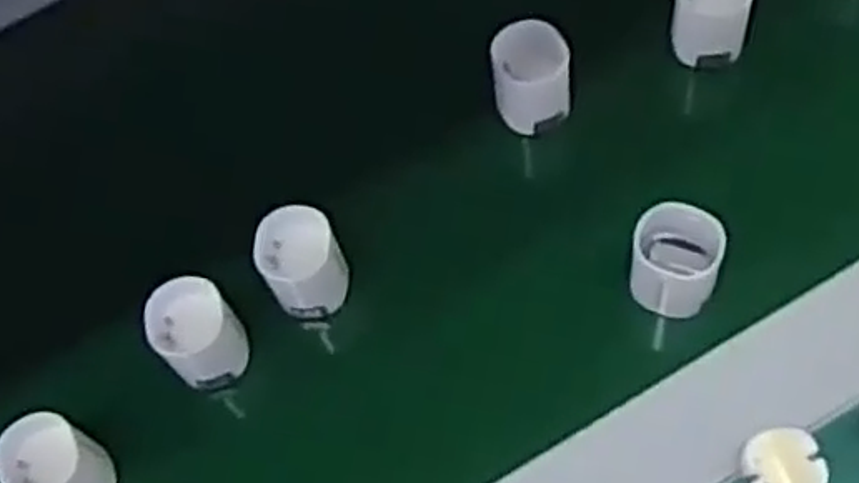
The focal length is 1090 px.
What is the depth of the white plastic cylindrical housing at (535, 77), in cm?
44.0
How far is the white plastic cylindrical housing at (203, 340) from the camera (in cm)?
40.5
